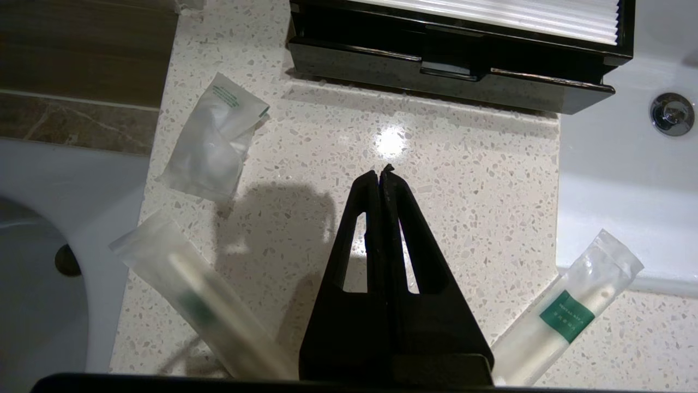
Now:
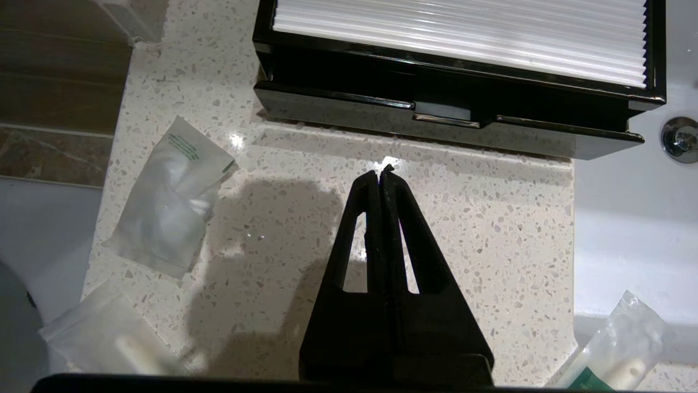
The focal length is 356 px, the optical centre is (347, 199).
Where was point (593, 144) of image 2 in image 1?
[574, 97]
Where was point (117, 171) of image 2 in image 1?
[167, 119]
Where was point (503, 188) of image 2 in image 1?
[497, 139]
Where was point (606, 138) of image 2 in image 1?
[584, 90]
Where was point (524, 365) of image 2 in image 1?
[512, 289]
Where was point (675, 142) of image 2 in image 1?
[663, 116]
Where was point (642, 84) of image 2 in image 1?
[614, 42]
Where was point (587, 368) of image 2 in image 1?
[565, 291]
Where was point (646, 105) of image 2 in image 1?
[618, 60]
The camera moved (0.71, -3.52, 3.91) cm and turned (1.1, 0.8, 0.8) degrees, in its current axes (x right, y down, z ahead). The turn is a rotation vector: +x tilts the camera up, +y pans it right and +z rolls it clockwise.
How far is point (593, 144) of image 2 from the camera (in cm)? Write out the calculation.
Match in image 1: (574, 97)
Lens distortion: small
Corrected for the turn = (574, 97) rotated by (-1.1, -0.8, -0.8) degrees = (565, 102)
Parallax in y = 102 - 144 = -42 px
Pixels from centre = 102 - 199 = -97 px
Depth = (focal length * move down - pixels from centre * move ahead) / parallax = (356 * (-3.52) - (-97) * 3.91) / (-42) = (-1253.12 - (-379.27)) / (-42) = -873.85 / (-42) = 20.8 cm
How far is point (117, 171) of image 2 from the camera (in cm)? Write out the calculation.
Match in image 1: (167, 119)
Lens distortion: small
Corrected for the turn = (167, 119) rotated by (-1.1, -0.8, -0.8) degrees = (160, 128)
Parallax in x = 160 - 117 = 43 px
Pixels from centre = 160 - 347 = -187 px
Depth = (focal length * move right - pixels from centre * move ahead) / parallax = (356 * 0.71 - (-187) * 3.91) / 43 = (252.76 - (-731.17)) / 43 = 983.93 / 43 = 22.9 cm
